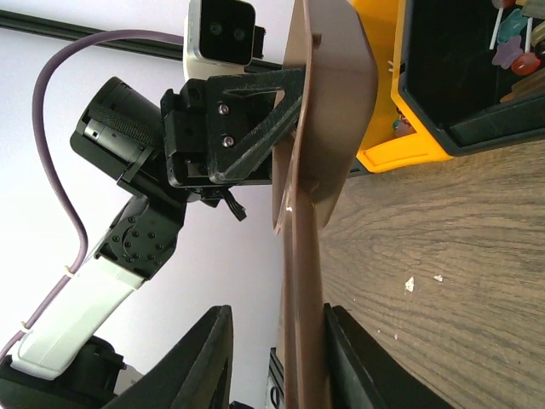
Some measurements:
* **claw alignment to the brown slotted scoop at [328, 44]:** Right 1.6 centimeters / up 7.3 centimeters.
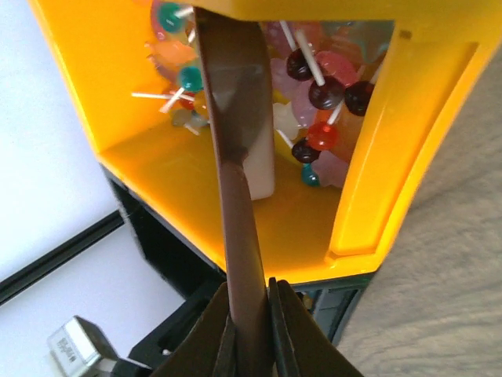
* **claw alignment to the brown slotted scoop:** Left 0.8 centimeters / up 7.0 centimeters.
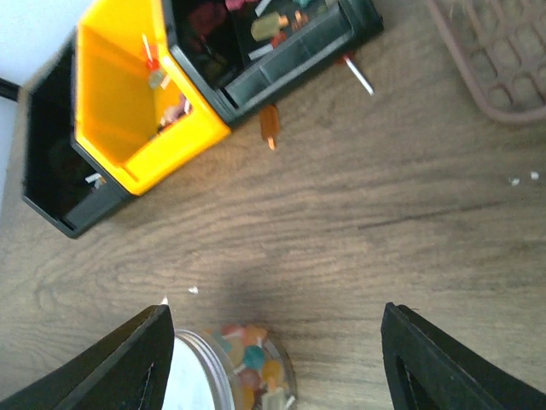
* **claw alignment to the brown slotted scoop at [493, 38]:** Right 11.5 centimeters / up 7.8 centimeters.
